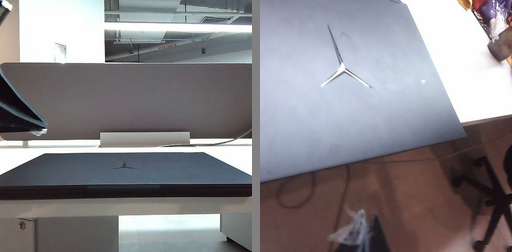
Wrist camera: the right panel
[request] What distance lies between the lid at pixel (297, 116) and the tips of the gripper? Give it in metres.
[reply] Approximately 0.125 m.
